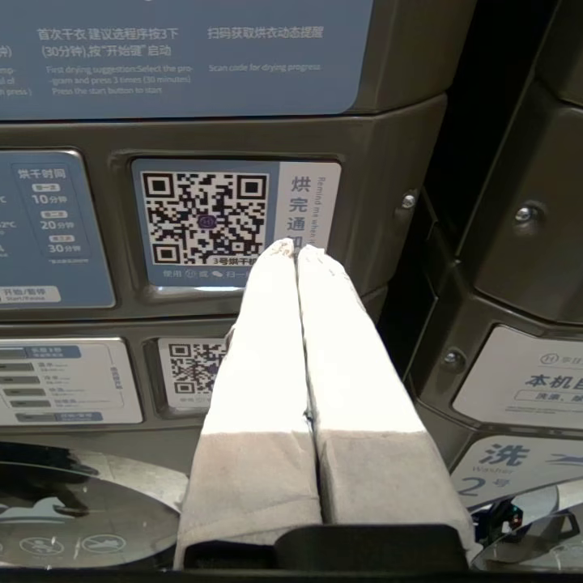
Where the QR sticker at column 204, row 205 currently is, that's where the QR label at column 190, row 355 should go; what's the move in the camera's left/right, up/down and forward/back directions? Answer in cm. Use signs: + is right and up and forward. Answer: (1.7, 8.4, -9.0)
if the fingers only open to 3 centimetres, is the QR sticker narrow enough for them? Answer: No.
